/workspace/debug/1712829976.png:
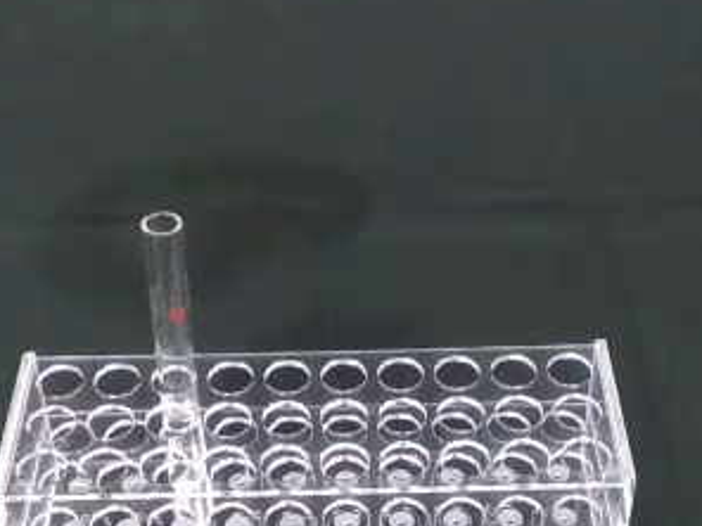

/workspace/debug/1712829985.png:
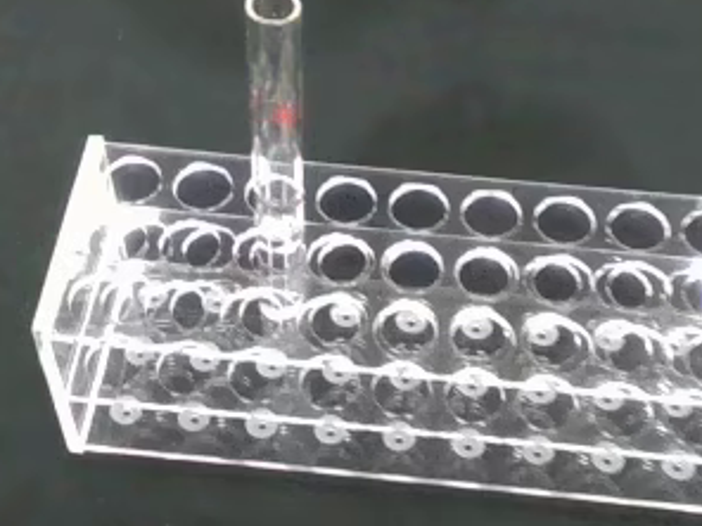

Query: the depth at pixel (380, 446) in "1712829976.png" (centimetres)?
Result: It's 61.3 cm away.
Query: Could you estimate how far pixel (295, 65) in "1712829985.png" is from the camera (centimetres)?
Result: I'd say 42.8 cm.
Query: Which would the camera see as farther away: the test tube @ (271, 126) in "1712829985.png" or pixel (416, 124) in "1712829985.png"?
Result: I'd go with pixel (416, 124) in "1712829985.png".
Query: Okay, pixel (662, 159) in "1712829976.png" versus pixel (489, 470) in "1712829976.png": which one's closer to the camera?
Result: It's pixel (489, 470) in "1712829976.png".
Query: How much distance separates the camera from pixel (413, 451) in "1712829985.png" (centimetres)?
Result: 49.4 cm.
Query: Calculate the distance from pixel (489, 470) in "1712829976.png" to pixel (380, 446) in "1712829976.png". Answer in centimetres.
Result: About 4.7 cm, straight-line.
